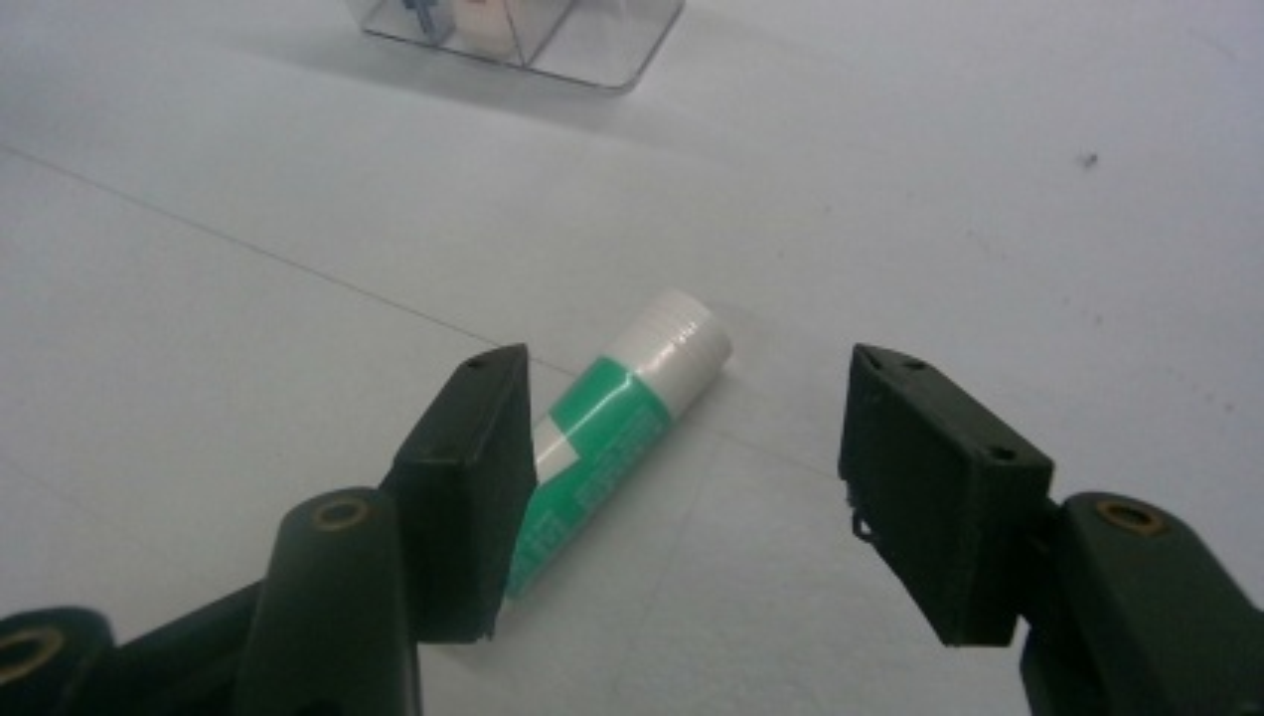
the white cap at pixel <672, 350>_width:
2.4 cm
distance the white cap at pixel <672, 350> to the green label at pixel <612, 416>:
2.2 cm
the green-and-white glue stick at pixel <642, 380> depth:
15.6 cm
